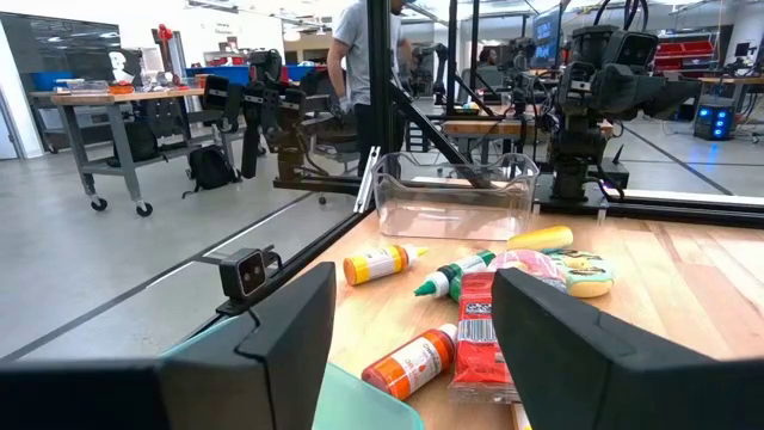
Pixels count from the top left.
The move from the green-capped bottle at x=451, y=277 to the red packet at x=480, y=323 in camera left/right, up/down and forward/back is 0.1 inches right, 0.8 inches down and 4.5 inches back.
Given the location of the green-capped bottle at x=451, y=277, the move that brings the white cap at x=449, y=331 there in camera terms is 0.8 inches right, 1.3 inches up and 3.9 inches forward.
